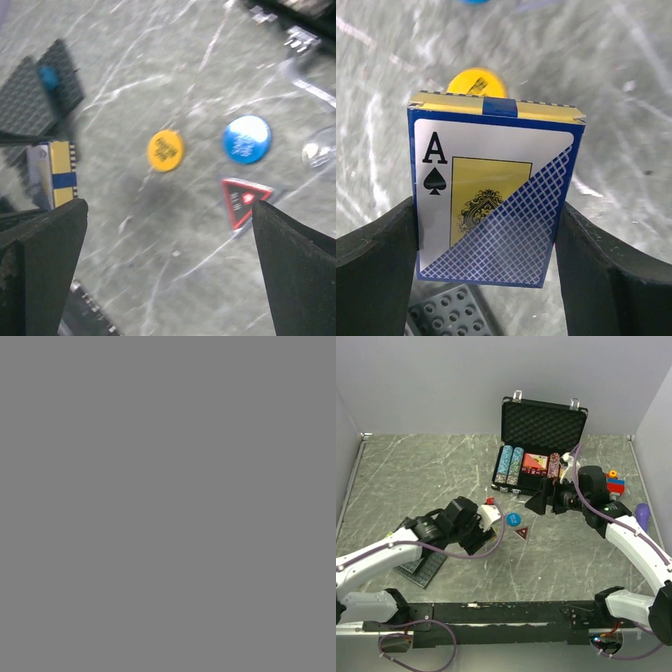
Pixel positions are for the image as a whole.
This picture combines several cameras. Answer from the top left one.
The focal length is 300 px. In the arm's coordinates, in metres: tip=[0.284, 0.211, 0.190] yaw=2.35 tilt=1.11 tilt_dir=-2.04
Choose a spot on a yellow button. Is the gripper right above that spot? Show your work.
Yellow button: pixel (166, 150)
Where the gripper would land: (274, 208)
Gap right in the image ≈ -0.125 m
Gap up in the image ≈ 0.070 m
Image right, in the arm's axes = (cos(yaw), sin(yaw)) = (cos(2.35), sin(2.35)) = (-0.703, 0.711)
Image up, in the arm's axes = (-sin(yaw), cos(yaw)) = (-0.711, -0.703)
Move = gap right × image right + gap up × image up = -0.125 × (-0.703, 0.711) + 0.070 × (-0.711, -0.703) = (0.038, -0.138) m
Goal = tip + move = (0.284, 0.211) + (0.038, -0.138) = (0.322, 0.073) m
Length of the move = √(0.038² + (-0.138)²) = 0.143 m
Lined up (within 0.02 m)? 0.143 ≥ 0.02, so no
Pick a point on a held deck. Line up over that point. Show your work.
Held deck: pixel (58, 175)
Where the gripper would land: (274, 208)
Gap right in the image ≈ -0.137 m
Gap up in the image ≈ 0.026 m
Image right, in the arm's axes = (cos(yaw), sin(yaw)) = (cos(2.35), sin(2.35)) = (-0.703, 0.711)
Image up, in the arm's axes = (-sin(yaw), cos(yaw)) = (-0.711, -0.703)
Move = gap right × image right + gap up × image up = -0.137 × (-0.703, 0.711) + 0.026 × (-0.711, -0.703) = (0.078, -0.116) m
Goal = tip + move = (0.284, 0.211) + (0.078, -0.116) = (0.362, 0.095) m
Length of the move = √(0.078² + (-0.116)²) = 0.140 m
Already lined up (within 0.02 m)? 0.140 ≥ 0.02, so no
